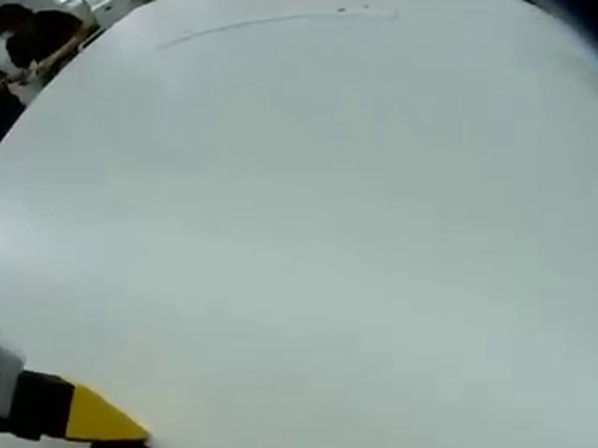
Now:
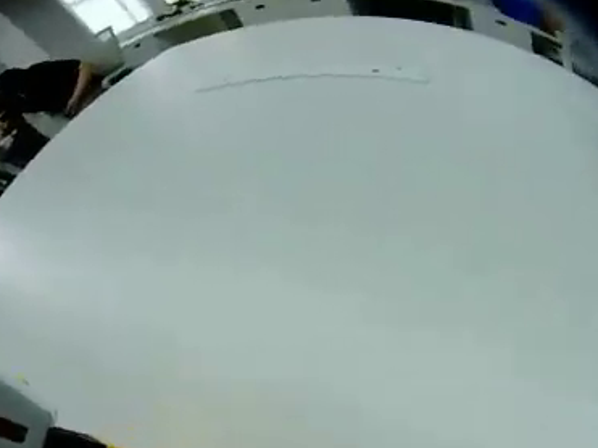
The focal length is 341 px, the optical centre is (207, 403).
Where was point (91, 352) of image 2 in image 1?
[62, 300]
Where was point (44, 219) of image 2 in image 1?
[18, 186]
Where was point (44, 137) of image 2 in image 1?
[21, 106]
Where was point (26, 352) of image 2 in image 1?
[7, 311]
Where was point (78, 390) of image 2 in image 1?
[52, 338]
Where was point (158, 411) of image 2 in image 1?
[121, 346]
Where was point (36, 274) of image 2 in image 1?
[13, 238]
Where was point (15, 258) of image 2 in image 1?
out of view
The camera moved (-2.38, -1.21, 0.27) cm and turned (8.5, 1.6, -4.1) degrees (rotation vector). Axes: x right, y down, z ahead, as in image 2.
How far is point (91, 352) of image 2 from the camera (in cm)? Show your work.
Same point in image 1: (62, 300)
Lens distortion: too large to triangulate
Estimated depth ≈ 21.0 cm
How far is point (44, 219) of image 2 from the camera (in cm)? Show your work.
Same point in image 1: (18, 186)
Lens distortion: too large to triangulate
Estimated depth ≈ 33.0 cm
